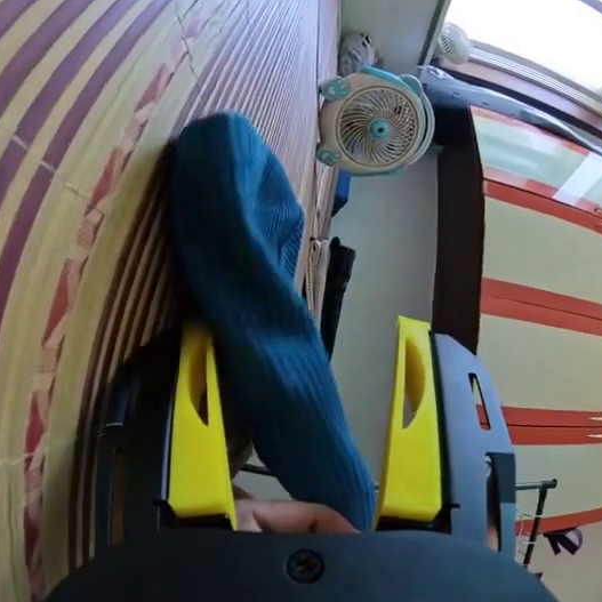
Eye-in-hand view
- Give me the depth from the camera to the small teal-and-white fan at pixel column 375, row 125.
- I'd say 37.9 inches.
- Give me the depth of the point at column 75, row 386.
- I'd say 3.8 inches.
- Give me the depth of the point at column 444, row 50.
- I'd say 69.1 inches.
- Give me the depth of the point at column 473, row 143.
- I'd say 65.2 inches.
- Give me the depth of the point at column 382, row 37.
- I'd say 64.8 inches.
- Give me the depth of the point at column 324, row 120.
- I'd say 37.8 inches.
